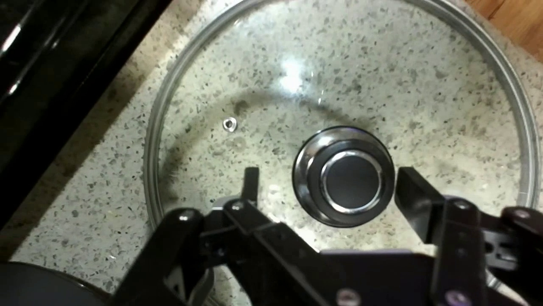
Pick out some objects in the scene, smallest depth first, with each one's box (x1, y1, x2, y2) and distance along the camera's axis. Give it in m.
1. black stove: [0, 0, 171, 228], 0.179 m
2. glass pot lid: [144, 0, 540, 252], 0.217 m

